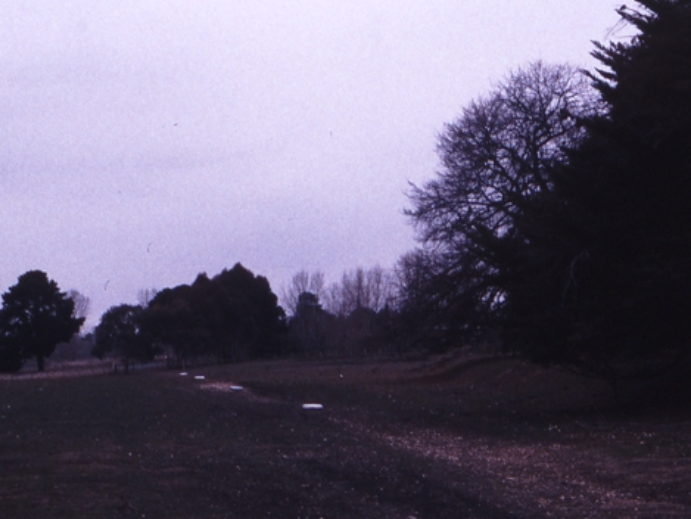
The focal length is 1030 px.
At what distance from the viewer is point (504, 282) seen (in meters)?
26.0

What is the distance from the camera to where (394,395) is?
32649 millimetres

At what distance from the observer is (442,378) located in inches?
1692

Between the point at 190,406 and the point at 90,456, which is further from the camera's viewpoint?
the point at 190,406

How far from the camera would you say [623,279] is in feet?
72.1

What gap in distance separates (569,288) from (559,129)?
1819 centimetres

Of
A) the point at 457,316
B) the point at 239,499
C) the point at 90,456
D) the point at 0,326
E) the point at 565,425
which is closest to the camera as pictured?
the point at 239,499

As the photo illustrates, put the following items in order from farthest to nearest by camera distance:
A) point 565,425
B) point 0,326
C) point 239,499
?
point 0,326 > point 565,425 > point 239,499

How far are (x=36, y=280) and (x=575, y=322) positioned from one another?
55856 millimetres

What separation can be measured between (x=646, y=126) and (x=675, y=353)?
6.43 m

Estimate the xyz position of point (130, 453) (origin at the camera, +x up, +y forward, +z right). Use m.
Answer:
(-3.09, 16.50, -3.43)

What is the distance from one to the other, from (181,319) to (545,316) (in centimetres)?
5471

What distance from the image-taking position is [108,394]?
29.6 m

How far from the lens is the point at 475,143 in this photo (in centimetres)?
4066

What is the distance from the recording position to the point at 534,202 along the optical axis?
2464cm

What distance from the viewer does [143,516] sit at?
11.8 m

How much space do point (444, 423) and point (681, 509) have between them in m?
11.5

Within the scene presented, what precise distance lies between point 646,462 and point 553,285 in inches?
329

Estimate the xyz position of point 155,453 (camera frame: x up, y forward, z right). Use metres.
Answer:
(-3.11, 16.62, -3.05)

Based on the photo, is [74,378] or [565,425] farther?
[74,378]

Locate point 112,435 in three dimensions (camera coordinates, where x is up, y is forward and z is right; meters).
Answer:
(-3.18, 18.70, -4.20)

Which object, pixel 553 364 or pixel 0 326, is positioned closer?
pixel 553 364

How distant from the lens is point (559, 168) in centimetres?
2410
